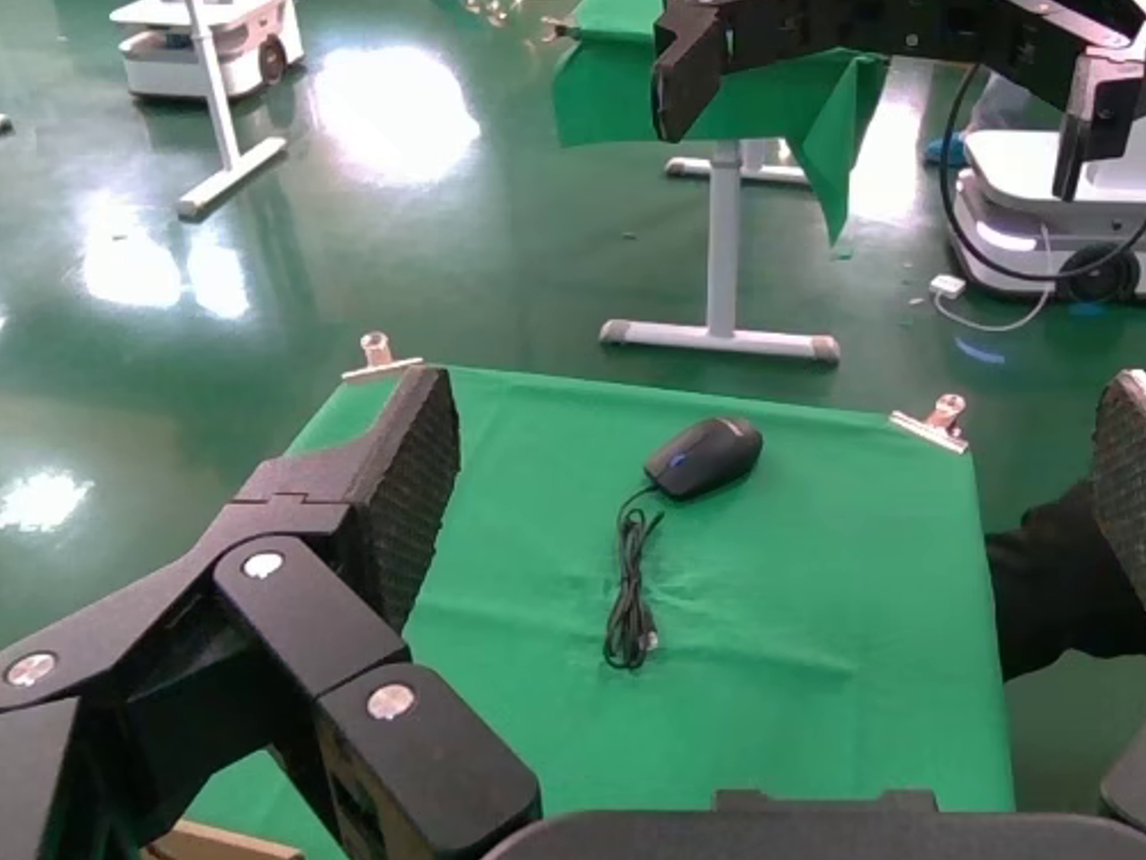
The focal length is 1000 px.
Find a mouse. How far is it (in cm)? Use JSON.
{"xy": [701, 457], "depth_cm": 87.3}
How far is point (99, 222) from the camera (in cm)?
237.7
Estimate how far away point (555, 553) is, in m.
0.807
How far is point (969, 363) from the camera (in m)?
2.031
